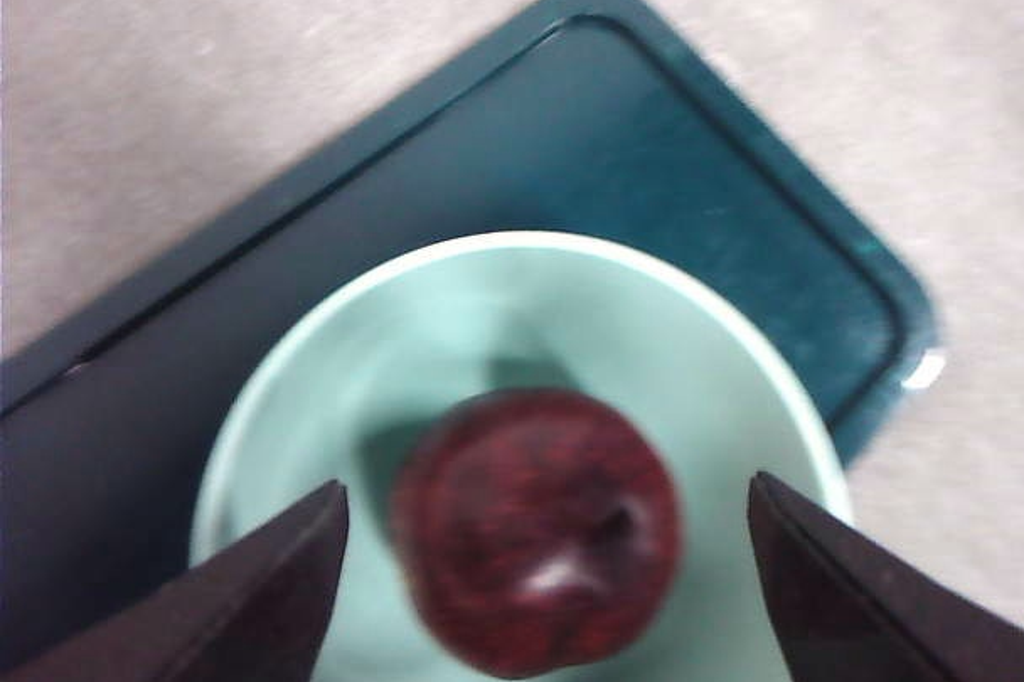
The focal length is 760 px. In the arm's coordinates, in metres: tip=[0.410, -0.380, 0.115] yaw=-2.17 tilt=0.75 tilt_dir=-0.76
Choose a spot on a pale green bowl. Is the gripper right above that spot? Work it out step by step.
Pale green bowl: at (465, 317)
Spot straight below the gripper: (539, 516)
Error right in the picture ≈ -0.015 m
Error up in the picture ≈ 0.050 m
Picture right, in the arm's axes = (cos(yaw), sin(yaw)) = (cos(-2.17), sin(-2.17)) = (-0.564, -0.826)
Picture up, in the arm's axes = (-sin(yaw), cos(yaw)) = (0.826, -0.564)
Move = error right * picture right + error up * picture up = -0.015 * (-0.564, -0.826) + 0.050 * (0.826, -0.564) = (0.050, -0.016) m
New position = tip + move = (0.410, -0.380) + (0.050, -0.016) = (0.460, -0.396) m
Length of the move = sqrt(0.050^2 + (-0.016)^2) = 0.052 m
Lined up (within 0.02 m)? 0.052 >= 0.02, so no
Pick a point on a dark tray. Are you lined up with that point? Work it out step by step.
Dark tray: at (581, 120)
Spot straight below the gripper: (539, 516)
Error right in the picture ≈ 0.019 m
Error up in the picture ≈ 0.126 m
Picture right, in the arm's axes = (cos(yaw), sin(yaw)) = (cos(-2.17), sin(-2.17)) = (-0.564, -0.826)
Picture up, in the arm's axes = (-sin(yaw), cos(yaw)) = (0.826, -0.564)
Move = error right * picture right + error up * picture up = 0.019 * (-0.564, -0.826) + 0.126 * (0.826, -0.564) = (0.093, -0.087) m
New position = tip + move = (0.410, -0.380) + (0.093, -0.087) = (0.503, -0.467) m
Length of the move = sqrt(0.093^2 + (-0.087)^2) = 0.127 m
Lined up (within 0.02 m)? 0.127 >= 0.02, so no
